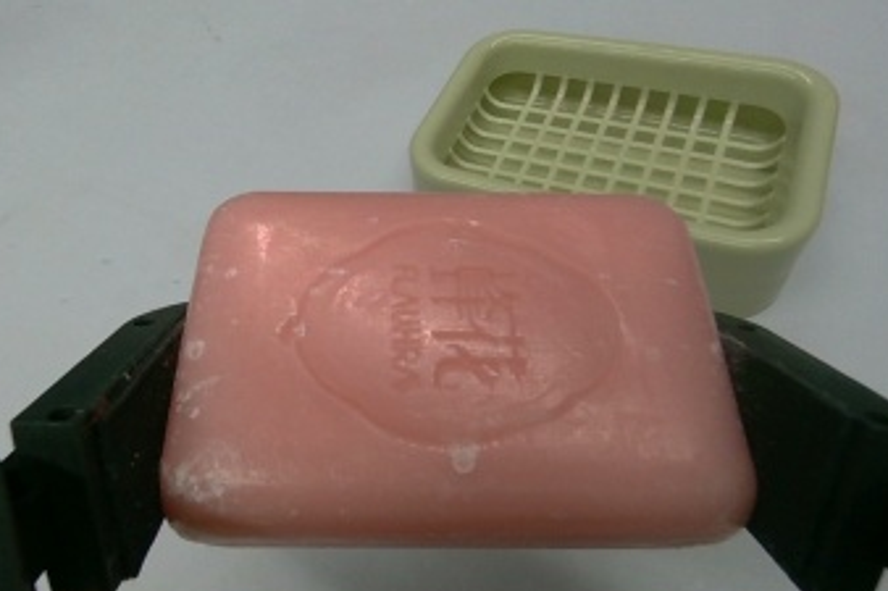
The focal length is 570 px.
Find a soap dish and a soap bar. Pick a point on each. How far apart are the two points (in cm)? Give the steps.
Soap dish: pixel (568, 114), depth ≈ 21.5 cm
Soap bar: pixel (453, 376), depth ≈ 7.3 cm
Gap across the image ≈ 10.3 cm
Depth gap = 21.5 − 7.3 = 14.2 cm
Total distance = √(gap across the image² + depth gap²) = √(10.3² + 14.2²) = 17.5 cm
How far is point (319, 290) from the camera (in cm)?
7.9
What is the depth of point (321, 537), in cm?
6.8
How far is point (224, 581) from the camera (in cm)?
15.8
